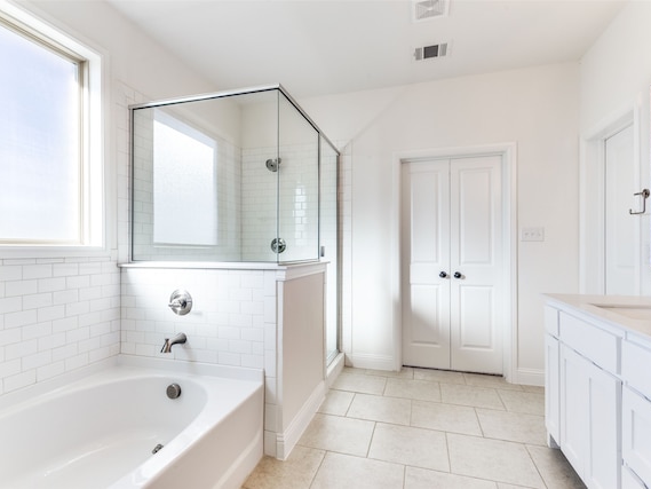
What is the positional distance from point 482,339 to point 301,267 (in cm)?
197

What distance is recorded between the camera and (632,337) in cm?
119

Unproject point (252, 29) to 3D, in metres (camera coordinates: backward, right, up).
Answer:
(-2.33, -0.50, 1.47)

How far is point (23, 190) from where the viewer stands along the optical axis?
1634 mm

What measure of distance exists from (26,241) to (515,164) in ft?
11.0

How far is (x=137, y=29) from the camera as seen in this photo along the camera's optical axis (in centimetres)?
223

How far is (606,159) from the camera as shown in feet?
8.59

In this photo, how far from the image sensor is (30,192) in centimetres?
167

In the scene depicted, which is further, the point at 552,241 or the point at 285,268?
the point at 552,241

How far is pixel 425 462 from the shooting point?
1825mm

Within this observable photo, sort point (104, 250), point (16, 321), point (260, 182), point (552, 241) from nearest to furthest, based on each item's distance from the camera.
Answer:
point (16, 321)
point (104, 250)
point (260, 182)
point (552, 241)

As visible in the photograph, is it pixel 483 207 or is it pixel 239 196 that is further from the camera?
pixel 483 207

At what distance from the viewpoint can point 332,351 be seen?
3151 millimetres

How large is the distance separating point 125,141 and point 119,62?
48 cm

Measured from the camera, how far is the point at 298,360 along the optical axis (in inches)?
82.4

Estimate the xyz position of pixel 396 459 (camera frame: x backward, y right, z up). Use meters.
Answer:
(-1.84, 0.37, -1.14)

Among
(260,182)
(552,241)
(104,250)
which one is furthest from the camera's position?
(552,241)

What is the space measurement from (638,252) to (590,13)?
1515 mm

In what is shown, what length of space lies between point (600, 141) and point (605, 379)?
6.86ft

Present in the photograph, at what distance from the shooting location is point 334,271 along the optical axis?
3.25 metres

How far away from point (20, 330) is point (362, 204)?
8.45ft

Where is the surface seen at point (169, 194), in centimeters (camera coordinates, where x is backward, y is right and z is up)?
(-231, -107, 35)
